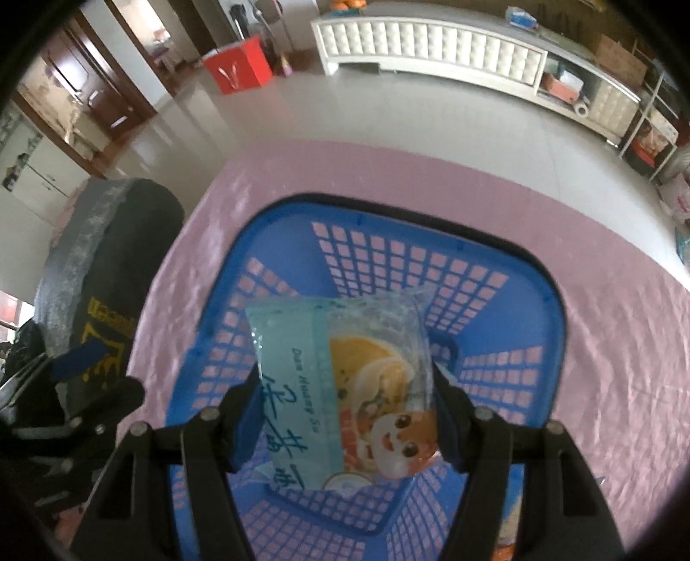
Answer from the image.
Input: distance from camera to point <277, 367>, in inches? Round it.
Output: Somewhere near 4 in.
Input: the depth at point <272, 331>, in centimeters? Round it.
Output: The camera is 10 cm from point <272, 331>.
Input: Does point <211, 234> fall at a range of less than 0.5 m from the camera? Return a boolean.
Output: true
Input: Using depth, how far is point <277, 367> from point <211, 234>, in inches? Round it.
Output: 10 in or so.
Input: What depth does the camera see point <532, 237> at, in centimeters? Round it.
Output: It's about 21 cm away.
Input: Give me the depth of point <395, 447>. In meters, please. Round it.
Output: Depth: 0.08 m.
